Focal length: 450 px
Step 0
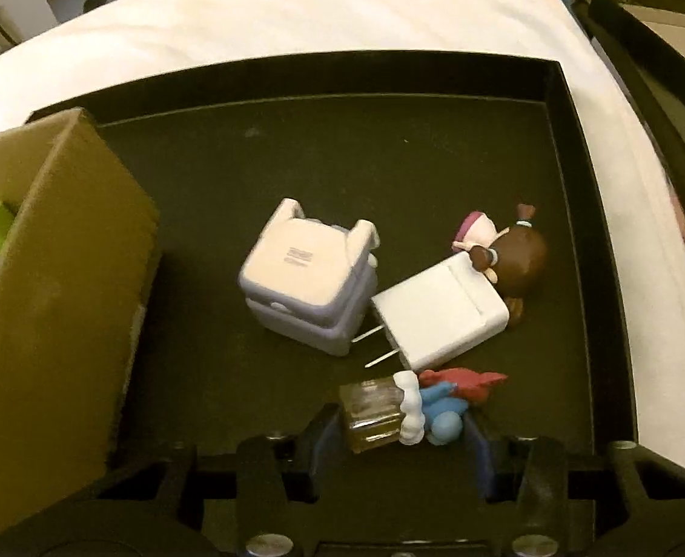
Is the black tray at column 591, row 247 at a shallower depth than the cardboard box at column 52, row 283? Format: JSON {"answer": false}
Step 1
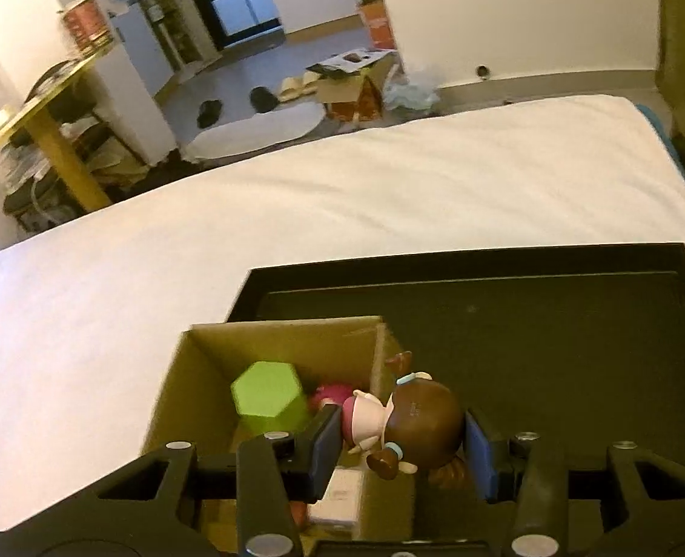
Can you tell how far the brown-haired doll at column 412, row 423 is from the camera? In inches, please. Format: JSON {"answer_in": 4.6}
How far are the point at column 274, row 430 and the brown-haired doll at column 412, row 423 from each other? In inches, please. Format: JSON {"answer_in": 7.3}
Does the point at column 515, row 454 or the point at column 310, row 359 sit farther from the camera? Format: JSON {"answer": "point at column 310, row 359"}
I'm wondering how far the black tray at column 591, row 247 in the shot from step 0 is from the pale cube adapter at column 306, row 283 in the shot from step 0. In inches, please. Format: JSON {"answer_in": 4.8}
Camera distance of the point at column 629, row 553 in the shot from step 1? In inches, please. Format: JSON {"answer_in": 1.7}
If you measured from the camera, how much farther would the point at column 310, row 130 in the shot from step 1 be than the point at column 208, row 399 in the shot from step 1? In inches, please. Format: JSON {"answer_in": 46.9}
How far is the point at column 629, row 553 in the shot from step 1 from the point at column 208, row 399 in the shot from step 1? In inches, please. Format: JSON {"answer_in": 12.0}
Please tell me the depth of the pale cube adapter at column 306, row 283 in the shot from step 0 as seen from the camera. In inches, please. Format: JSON {"answer_in": 6.1}
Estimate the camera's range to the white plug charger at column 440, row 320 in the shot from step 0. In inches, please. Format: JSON {"answer_in": 6.5}
